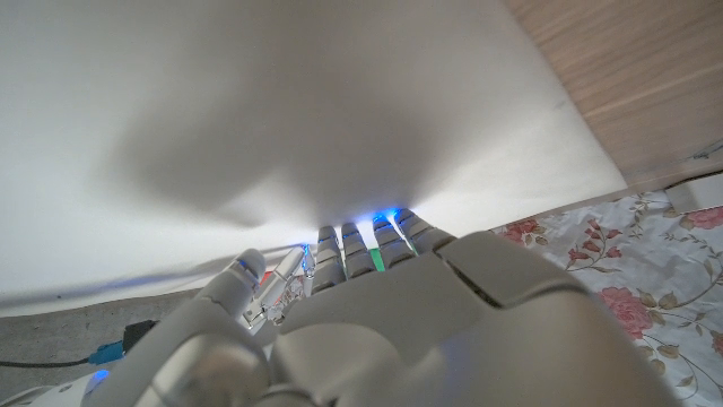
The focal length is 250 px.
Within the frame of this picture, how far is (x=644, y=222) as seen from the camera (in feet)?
1.515

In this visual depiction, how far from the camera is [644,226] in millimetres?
461

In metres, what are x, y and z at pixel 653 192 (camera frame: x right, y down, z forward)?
(0.538, -0.028, 0.458)

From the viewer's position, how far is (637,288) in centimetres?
43.8

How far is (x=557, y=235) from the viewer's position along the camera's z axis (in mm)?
522

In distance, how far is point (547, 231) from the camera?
1.752 ft

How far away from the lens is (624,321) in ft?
1.424

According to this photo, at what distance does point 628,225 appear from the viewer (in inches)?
18.55

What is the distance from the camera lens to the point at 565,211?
52.7cm

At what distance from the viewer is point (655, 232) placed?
0.451 metres

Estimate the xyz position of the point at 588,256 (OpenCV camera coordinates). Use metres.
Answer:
(0.446, 0.083, 0.486)
